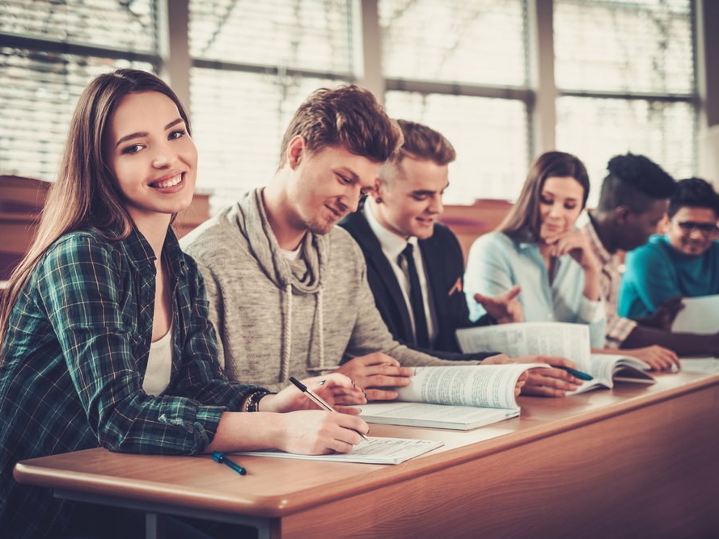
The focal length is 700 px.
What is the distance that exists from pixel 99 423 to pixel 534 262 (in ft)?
5.40

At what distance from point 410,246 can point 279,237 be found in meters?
0.54

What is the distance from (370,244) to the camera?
1.94 metres

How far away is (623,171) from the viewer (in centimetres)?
269

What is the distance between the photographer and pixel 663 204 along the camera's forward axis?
2.66m

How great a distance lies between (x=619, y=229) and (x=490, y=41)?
196 inches

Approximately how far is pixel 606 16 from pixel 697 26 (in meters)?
1.10

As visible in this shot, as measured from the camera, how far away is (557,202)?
2.27 m

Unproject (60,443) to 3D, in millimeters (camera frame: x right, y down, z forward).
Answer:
(-439, 255, 1025)

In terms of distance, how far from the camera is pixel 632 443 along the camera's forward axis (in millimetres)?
1355

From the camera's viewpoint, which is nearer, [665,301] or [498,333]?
[498,333]

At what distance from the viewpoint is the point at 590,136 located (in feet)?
24.3

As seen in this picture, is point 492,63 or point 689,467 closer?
point 689,467

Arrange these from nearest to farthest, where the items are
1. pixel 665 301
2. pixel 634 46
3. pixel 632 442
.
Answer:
pixel 632 442 < pixel 665 301 < pixel 634 46

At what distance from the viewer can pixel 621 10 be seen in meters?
7.53

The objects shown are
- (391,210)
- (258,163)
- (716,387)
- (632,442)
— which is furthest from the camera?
(258,163)

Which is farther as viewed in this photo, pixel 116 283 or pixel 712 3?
pixel 712 3

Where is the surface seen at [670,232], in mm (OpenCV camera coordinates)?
(1322, -158, 2960)

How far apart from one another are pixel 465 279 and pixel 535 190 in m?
0.37

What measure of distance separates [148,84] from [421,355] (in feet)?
2.96

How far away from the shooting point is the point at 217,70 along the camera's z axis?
19.9ft

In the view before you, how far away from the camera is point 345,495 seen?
2.52 feet

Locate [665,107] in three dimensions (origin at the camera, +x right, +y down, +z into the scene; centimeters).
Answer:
(336, -178, 765)
